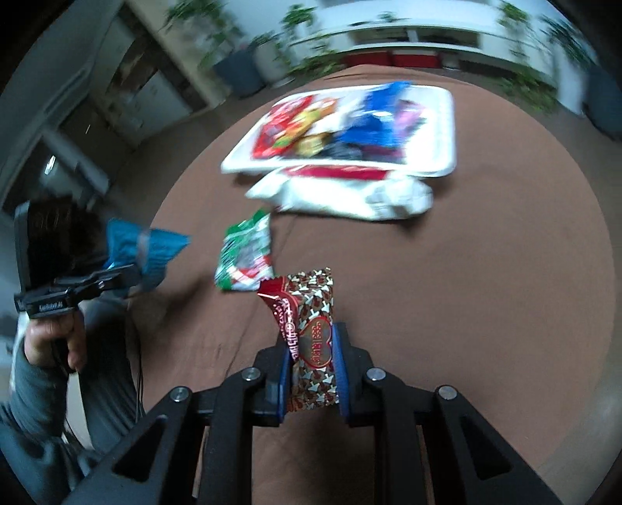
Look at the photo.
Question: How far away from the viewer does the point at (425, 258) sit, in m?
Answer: Close to 0.17 metres.

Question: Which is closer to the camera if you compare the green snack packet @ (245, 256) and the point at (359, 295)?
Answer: The point at (359, 295) is closer to the camera.

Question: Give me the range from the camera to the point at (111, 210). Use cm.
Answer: That's 242 centimetres.

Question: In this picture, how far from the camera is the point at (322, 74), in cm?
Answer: That's 148 centimetres.

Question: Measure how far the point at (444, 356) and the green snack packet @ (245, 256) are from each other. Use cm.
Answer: They're about 19 centimetres apart.

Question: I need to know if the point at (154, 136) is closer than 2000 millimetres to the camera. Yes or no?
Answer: no

